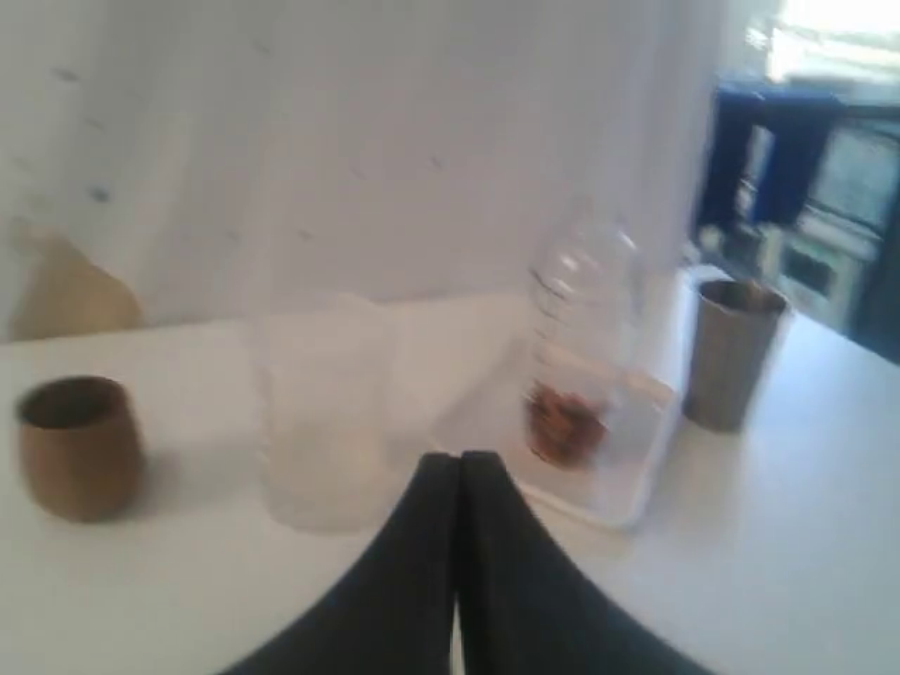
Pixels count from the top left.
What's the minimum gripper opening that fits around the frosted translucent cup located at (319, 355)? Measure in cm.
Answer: 8.0 centimetres
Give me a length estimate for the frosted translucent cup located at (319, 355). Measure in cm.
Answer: 16.6 centimetres
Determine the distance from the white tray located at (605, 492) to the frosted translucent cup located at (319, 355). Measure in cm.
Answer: 25.9 centimetres
